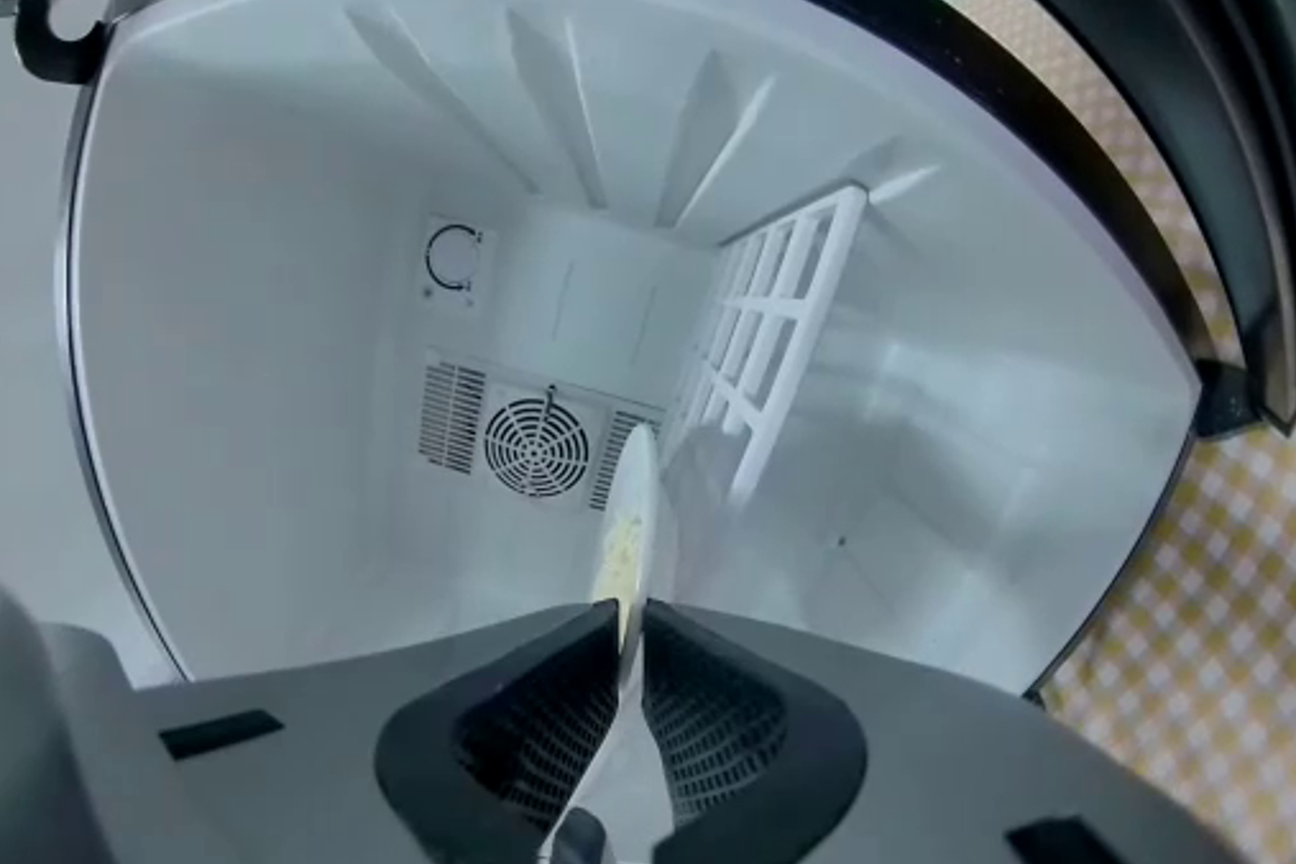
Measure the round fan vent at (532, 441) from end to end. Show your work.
Real span ~ 8.0 cm
Opposite edges: (507, 403), (564, 489)
Apparent span = sqrt((564 - 507)**2 + (489 - 403)**2) = 103 px
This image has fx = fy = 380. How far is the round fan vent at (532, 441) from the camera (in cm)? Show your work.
Depth = focal length * real span / apparent span = 380 * 8.0 / 103 = 29.5 cm
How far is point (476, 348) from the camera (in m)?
0.27
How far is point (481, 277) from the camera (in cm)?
25.0
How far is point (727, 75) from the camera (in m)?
0.06
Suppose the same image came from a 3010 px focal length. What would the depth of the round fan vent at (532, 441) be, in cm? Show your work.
Depth = focal length * real span / apparent span = 3010 * 8.0 / 103 = 233.8 cm
